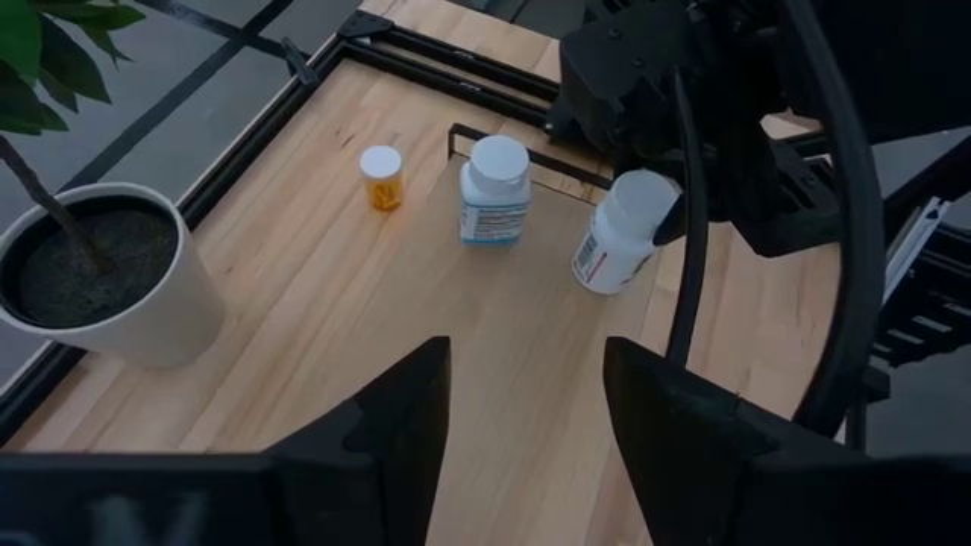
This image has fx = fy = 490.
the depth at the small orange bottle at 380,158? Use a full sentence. The z-distance from the camera to the small orange bottle at 380,158 is 52.9 cm.
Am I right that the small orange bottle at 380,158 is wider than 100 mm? No.
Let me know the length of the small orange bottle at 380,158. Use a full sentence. The longest visible dimension of the small orange bottle at 380,158 is 7.3 cm.
